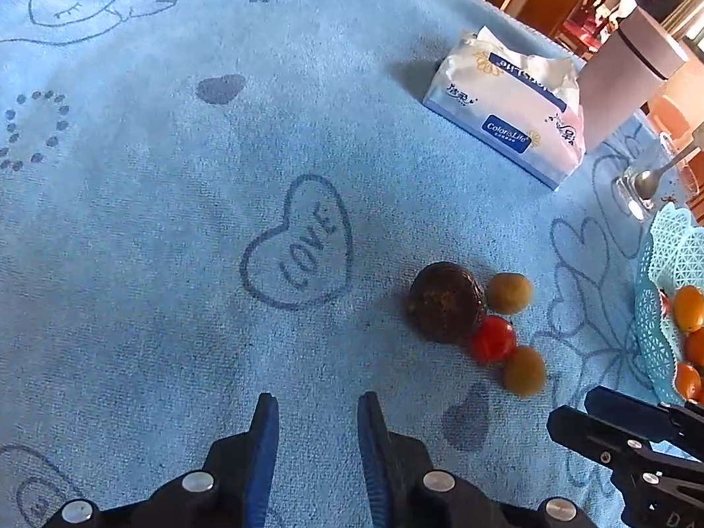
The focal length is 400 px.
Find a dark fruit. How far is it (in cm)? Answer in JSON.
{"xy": [447, 302], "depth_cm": 19.8}
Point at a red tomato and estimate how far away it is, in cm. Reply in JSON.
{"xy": [494, 338], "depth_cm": 19.6}
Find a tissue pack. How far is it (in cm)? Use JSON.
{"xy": [520, 103], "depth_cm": 23.7}
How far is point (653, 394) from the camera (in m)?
0.235
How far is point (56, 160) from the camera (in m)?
0.186
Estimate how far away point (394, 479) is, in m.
0.079
